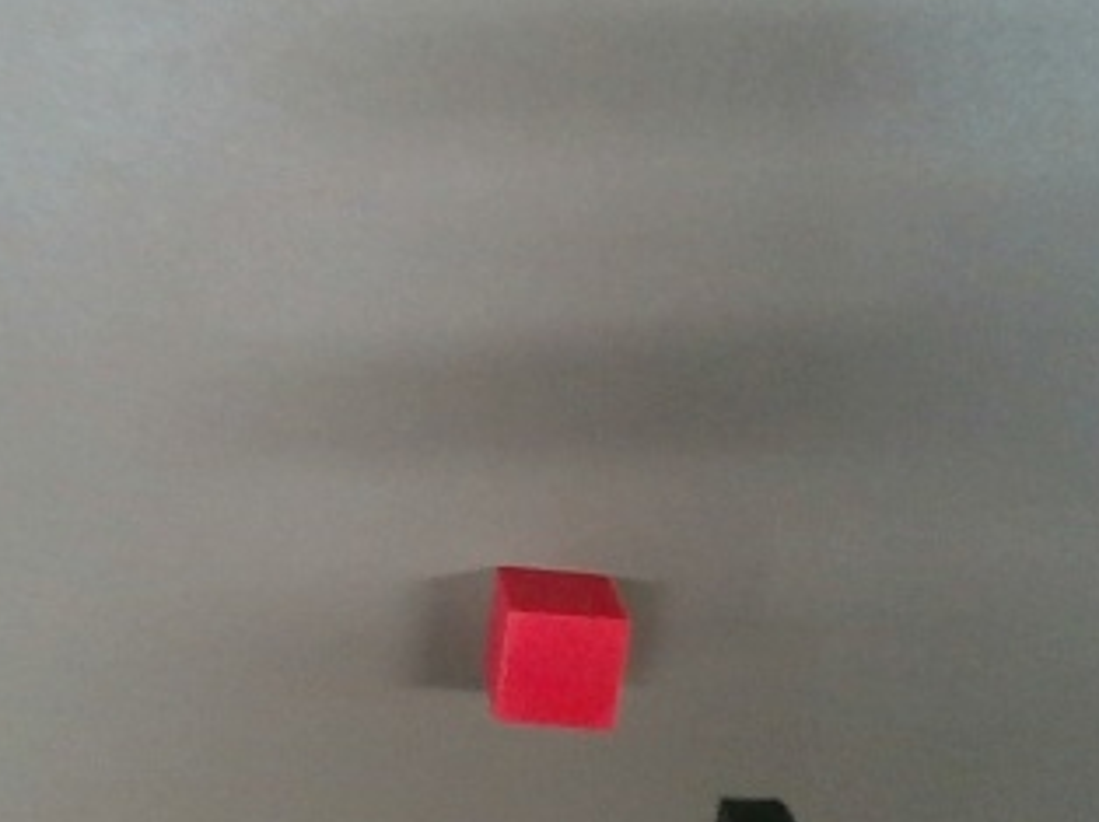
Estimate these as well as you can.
Seen from the camera, the red cube lies at a depth of 38.2 centimetres.
The real width of the red cube is roughly 3.7 centimetres.
